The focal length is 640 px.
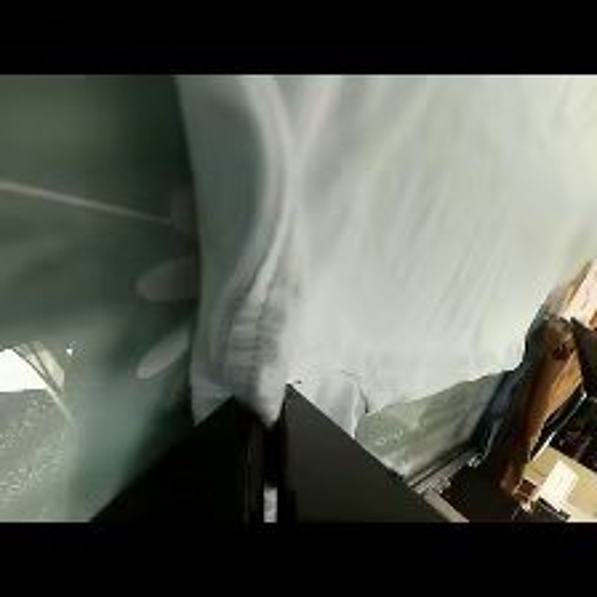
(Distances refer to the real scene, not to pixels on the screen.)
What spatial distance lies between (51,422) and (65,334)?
2.5 centimetres

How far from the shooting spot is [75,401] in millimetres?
158

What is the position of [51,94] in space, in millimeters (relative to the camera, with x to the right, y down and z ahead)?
(-41, -39, 115)

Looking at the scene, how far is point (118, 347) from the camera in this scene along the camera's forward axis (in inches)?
6.32

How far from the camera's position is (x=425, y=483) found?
0.607 meters

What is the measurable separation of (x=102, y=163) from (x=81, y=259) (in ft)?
0.070

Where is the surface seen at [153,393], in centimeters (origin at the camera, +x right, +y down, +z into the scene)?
(-3.5, 2.4, 18.1)

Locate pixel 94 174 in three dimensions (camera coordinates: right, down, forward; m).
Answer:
(-0.037, -0.027, 0.130)

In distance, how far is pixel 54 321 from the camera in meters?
0.140

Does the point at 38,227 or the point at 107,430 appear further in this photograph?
the point at 107,430

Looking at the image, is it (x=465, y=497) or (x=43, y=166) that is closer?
(x=43, y=166)

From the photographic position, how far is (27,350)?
0.455ft

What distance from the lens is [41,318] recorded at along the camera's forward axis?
13.7 centimetres

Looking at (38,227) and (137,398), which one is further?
(137,398)

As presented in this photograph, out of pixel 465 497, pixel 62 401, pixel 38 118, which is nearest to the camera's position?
pixel 38 118

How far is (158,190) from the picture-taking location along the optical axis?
14.6cm

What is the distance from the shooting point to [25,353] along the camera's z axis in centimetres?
13.8

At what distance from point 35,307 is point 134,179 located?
0.034 meters

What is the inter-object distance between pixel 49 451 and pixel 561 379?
2.297 feet

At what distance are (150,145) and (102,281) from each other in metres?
0.032

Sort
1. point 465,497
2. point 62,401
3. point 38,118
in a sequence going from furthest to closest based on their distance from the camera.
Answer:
point 465,497 → point 62,401 → point 38,118

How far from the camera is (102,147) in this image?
0.422 feet
